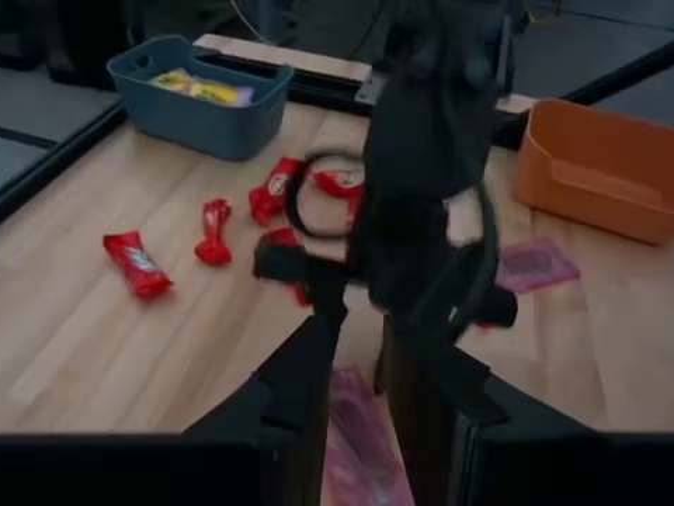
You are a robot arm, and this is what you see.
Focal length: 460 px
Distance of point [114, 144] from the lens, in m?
Maybe 0.547 m.
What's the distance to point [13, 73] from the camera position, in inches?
90.5 in.
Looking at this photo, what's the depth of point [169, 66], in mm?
Depth: 607 mm.
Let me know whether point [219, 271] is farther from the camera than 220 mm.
yes
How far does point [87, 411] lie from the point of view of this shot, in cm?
Roughly 31.1 cm from the viewpoint.
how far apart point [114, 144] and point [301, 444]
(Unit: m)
Best guess: 0.582 m.
